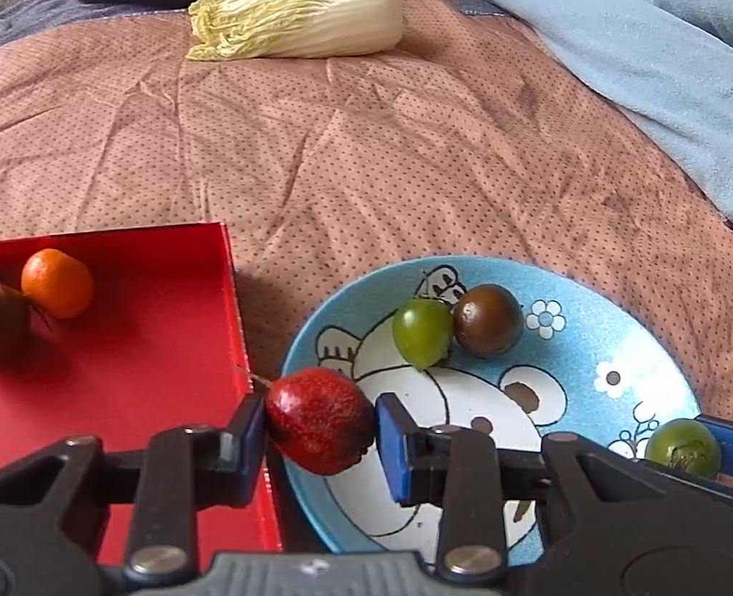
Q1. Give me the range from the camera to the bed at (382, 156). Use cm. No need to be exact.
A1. The distance from the camera to the bed at (382, 156) is 37cm.

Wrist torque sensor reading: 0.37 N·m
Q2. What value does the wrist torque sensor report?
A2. 0.37 N·m

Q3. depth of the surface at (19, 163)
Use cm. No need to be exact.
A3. The surface at (19, 163) lies at roughly 33cm from the camera.

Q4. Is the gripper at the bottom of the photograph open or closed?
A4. Closed around an object

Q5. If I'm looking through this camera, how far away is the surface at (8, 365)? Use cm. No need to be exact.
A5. The surface at (8, 365) has a depth from the camera of 22cm.

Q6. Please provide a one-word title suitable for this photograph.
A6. Produce

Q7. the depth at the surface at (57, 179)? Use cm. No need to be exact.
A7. The surface at (57, 179) lies at roughly 32cm from the camera.

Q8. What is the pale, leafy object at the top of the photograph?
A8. It is a napa cabbage.

